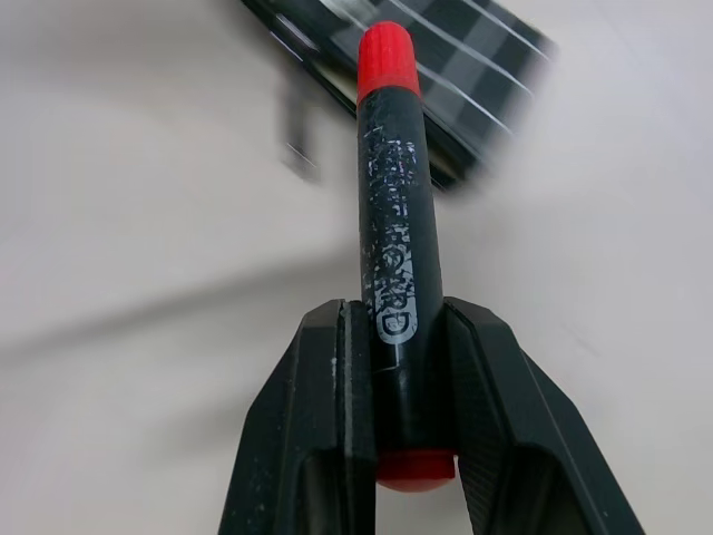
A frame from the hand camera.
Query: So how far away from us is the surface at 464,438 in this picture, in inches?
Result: Depth: 2.8 in.
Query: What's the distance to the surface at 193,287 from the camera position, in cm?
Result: About 15.7 cm.
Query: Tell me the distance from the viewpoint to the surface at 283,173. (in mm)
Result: 178 mm or so.
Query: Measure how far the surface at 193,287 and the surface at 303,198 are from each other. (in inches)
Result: roughly 2.1 in
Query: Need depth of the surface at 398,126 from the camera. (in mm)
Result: The depth is 109 mm.
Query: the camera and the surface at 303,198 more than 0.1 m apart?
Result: yes
